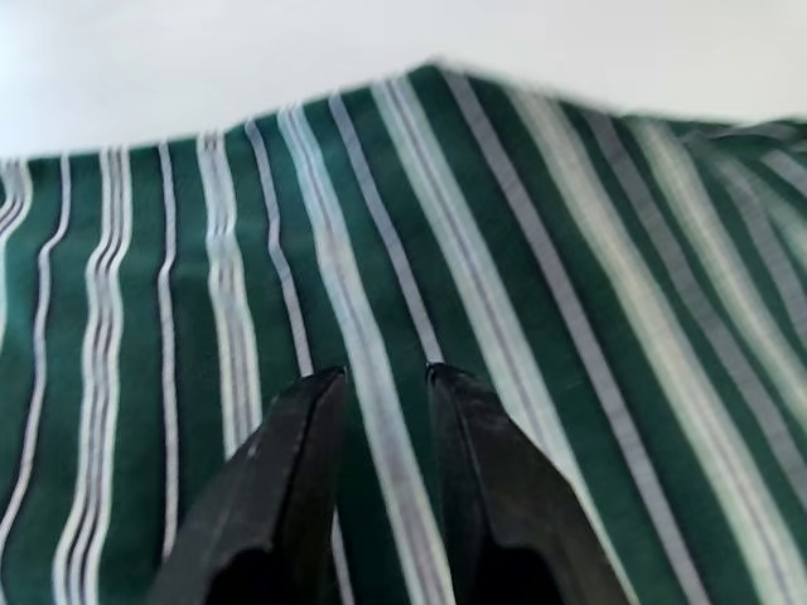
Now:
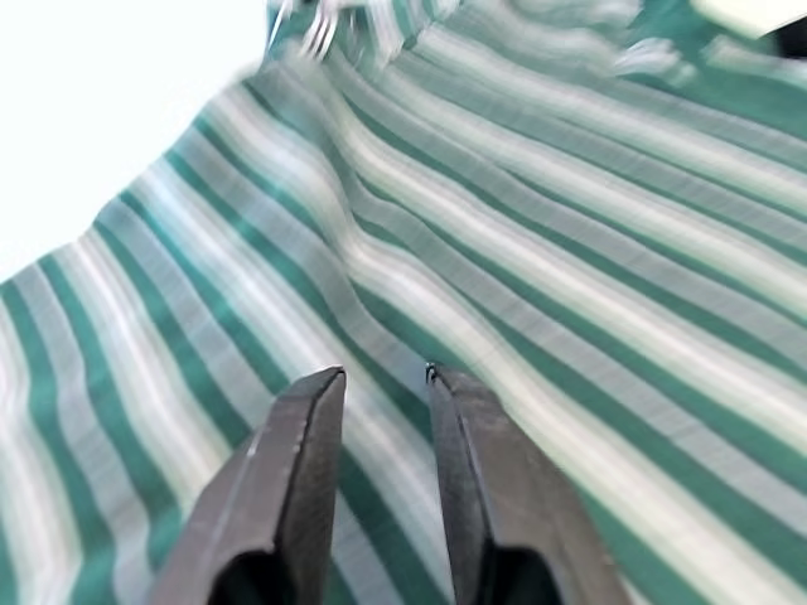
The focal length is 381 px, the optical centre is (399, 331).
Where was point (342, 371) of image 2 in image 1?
on the gripper
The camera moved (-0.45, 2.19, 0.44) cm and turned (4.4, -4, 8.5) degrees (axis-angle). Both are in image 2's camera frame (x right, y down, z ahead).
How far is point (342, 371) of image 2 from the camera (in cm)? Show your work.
In image 1: it moves with the camera, so can't triangulate
Depth ≈ 8.8 cm
